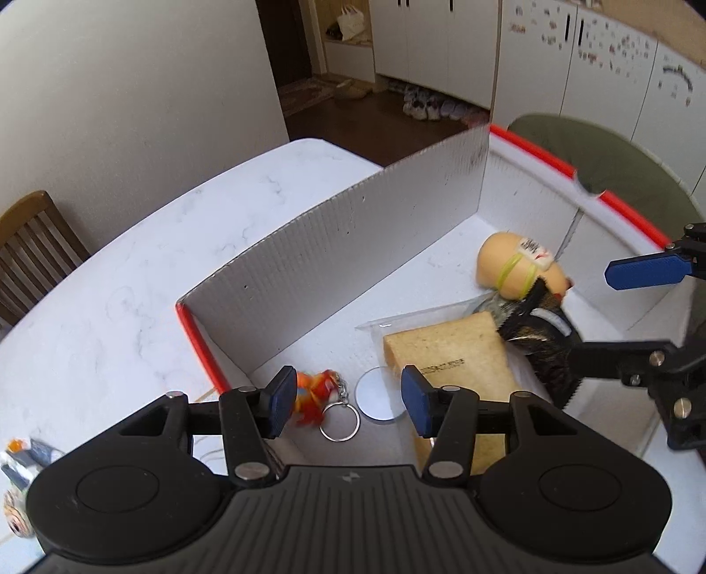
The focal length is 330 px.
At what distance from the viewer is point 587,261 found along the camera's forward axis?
0.22 metres

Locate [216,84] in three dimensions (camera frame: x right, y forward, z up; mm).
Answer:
(-433, 852, 681)

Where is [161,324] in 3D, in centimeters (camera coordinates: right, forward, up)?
(-18.4, 28.5, -3.0)

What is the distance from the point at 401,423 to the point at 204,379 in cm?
16.2

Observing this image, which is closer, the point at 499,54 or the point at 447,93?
the point at 499,54

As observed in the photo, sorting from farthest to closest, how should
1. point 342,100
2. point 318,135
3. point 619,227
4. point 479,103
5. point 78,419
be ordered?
point 342,100, point 318,135, point 479,103, point 78,419, point 619,227

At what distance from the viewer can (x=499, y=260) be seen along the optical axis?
0.22 meters

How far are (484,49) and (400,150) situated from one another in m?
0.79

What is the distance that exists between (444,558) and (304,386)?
0.18 metres

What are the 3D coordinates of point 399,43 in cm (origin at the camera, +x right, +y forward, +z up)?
(32.8, 169.3, 164.2)

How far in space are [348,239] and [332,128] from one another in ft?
6.58

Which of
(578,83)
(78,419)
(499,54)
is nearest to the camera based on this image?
(78,419)

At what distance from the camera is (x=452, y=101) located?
1818mm

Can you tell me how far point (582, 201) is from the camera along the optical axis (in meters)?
0.20

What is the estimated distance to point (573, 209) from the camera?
0.21 metres

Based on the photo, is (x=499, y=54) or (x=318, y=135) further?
(x=318, y=135)

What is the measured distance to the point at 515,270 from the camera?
209mm

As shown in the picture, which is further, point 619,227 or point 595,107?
point 595,107

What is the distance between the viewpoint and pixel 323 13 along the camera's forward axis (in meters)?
1.98

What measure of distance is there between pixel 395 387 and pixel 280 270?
10.8 centimetres

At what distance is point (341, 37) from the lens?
2.08 metres

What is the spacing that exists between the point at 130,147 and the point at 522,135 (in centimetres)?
104.4

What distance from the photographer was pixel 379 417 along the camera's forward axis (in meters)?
0.21
